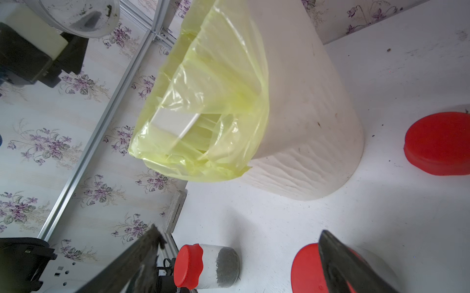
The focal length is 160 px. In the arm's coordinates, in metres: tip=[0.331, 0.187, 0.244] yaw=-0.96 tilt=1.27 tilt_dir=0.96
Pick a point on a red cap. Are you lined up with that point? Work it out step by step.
Red cap: pixel (307, 277)
Spot straight below the gripper: (368, 263)
Offset right in the picture: about -0.020 m
Offset up in the picture: about -0.015 m
Picture right, in the arm's axes = (cos(yaw), sin(yaw)) = (cos(-0.96), sin(-0.96)) = (0.574, -0.819)
Picture up, in the arm's axes = (-sin(yaw), cos(yaw)) = (0.819, 0.574)
Move = offset right * picture right + offset up * picture up = -0.020 * (0.574, -0.819) + (-0.015) * (0.819, 0.574) = (-0.024, 0.008) m
Target = tip + move = (0.331, 0.187) + (-0.024, 0.008) = (0.307, 0.195) m
Length of the move = sqrt((-0.024)^2 + 0.008^2) = 0.025 m
Lined up (within 0.02 m)? 0.025 >= 0.02, so no
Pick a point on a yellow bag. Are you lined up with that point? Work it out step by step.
Yellow bag: pixel (211, 81)
Spot straight below the gripper: (368, 263)
Offset right in the picture: about 0.020 m, after correcting for the viewing angle (in raw pixels, the point is left of the landing spot)
Offset up in the picture: about 0.079 m
Picture right, in the arm's axes = (cos(yaw), sin(yaw)) = (cos(-0.96), sin(-0.96)) = (0.574, -0.819)
Picture up, in the arm's axes = (-sin(yaw), cos(yaw)) = (0.819, 0.574)
Move = offset right * picture right + offset up * picture up = 0.020 * (0.574, -0.819) + 0.079 * (0.819, 0.574) = (0.076, 0.029) m
Target = tip + move = (0.331, 0.187) + (0.076, 0.029) = (0.407, 0.216) m
Length of the move = sqrt(0.076^2 + 0.029^2) = 0.081 m
Lined up (within 0.02 m)? 0.081 >= 0.02, so no
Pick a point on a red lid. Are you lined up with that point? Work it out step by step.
Red lid: pixel (188, 264)
Spot straight below the gripper: (368, 263)
Offset right in the picture: about -0.257 m
Offset up in the picture: about 0.004 m
Picture right, in the arm's axes = (cos(yaw), sin(yaw)) = (cos(-0.96), sin(-0.96)) = (0.574, -0.819)
Picture up, in the arm's axes = (-sin(yaw), cos(yaw)) = (0.819, 0.574)
Move = offset right * picture right + offset up * picture up = -0.257 * (0.574, -0.819) + 0.004 * (0.819, 0.574) = (-0.144, 0.213) m
Target = tip + move = (0.331, 0.187) + (-0.144, 0.213) = (0.187, 0.400) m
Length of the move = sqrt((-0.144)^2 + 0.213^2) = 0.257 m
Lined up (within 0.02 m)? 0.257 >= 0.02, so no
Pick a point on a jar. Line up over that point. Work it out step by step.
Jar: pixel (206, 265)
Spot straight below the gripper: (368, 263)
Offset right in the picture: about -0.250 m
Offset up in the picture: about 0.003 m
Picture right, in the arm's axes = (cos(yaw), sin(yaw)) = (cos(-0.96), sin(-0.96)) = (0.574, -0.819)
Picture up, in the arm's axes = (-sin(yaw), cos(yaw)) = (0.819, 0.574)
Move = offset right * picture right + offset up * picture up = -0.250 * (0.574, -0.819) + 0.003 * (0.819, 0.574) = (-0.141, 0.206) m
Target = tip + move = (0.331, 0.187) + (-0.141, 0.206) = (0.190, 0.393) m
Length of the move = sqrt((-0.141)^2 + 0.206^2) = 0.250 m
Lined up to begin with (within 0.02 m)? 0.250 >= 0.02, so no
